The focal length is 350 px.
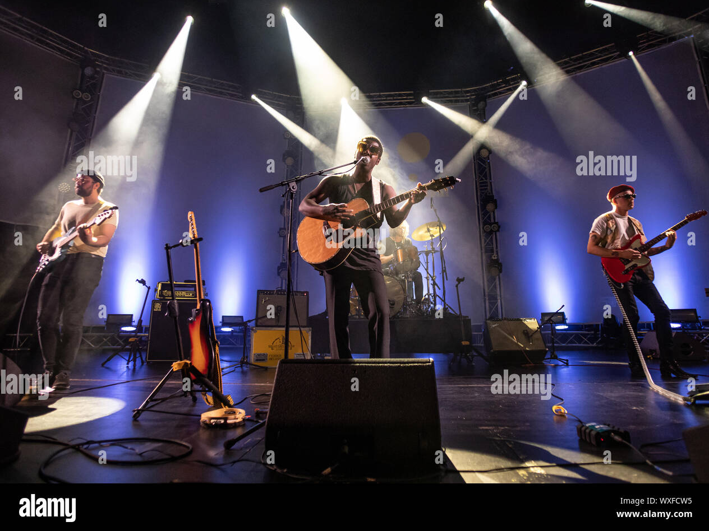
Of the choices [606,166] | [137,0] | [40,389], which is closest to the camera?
[40,389]

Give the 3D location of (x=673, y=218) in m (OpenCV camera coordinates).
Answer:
(7.76, -1.15, 8.54)

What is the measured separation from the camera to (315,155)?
10652mm

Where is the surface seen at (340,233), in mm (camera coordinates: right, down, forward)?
(-115, -272, 2971)

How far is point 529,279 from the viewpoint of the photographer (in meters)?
9.63

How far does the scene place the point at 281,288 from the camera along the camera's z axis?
31.3ft

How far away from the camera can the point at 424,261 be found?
31.0 ft

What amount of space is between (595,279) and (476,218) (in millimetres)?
3427

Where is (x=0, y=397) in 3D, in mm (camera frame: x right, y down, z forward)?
(-2490, 928, 2489)

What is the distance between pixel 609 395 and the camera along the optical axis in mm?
3279

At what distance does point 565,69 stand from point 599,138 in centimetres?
207

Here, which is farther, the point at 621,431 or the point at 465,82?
the point at 465,82

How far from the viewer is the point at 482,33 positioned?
8871 mm

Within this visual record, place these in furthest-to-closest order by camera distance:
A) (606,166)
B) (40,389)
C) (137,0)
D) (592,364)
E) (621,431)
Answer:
(606,166) > (137,0) > (592,364) > (40,389) > (621,431)

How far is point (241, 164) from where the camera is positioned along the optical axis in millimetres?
10253

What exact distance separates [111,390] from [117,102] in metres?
8.91

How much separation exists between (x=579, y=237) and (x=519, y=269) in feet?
5.58

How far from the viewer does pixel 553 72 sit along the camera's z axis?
9.49 meters

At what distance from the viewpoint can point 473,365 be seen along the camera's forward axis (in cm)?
598

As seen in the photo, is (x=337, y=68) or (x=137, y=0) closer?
(x=137, y=0)

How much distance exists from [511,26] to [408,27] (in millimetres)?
2531

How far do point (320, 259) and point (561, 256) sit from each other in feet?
28.8

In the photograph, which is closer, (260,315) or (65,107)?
(260,315)
